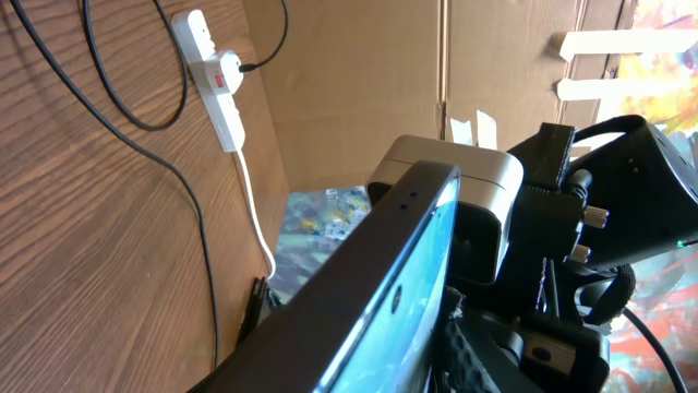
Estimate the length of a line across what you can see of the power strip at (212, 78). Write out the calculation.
Real size ≈ 6.1 cm
Edge pixels: (196, 86), (236, 69)
Size in pixels = √((236 - 196)² + (86 - 69)²) = 43 px
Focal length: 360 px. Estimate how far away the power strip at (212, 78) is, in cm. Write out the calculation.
Distance = focal length × real size / size in pixels = 360 × 6.1 / 43 = 51.1 cm
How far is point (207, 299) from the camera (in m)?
0.468
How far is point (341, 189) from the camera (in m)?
1.060
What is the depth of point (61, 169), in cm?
26.3
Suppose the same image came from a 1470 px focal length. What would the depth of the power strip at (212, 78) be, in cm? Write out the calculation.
Distance = focal length × real size / size in pixels = 1470 × 6.1 / 43 = 208.5 cm
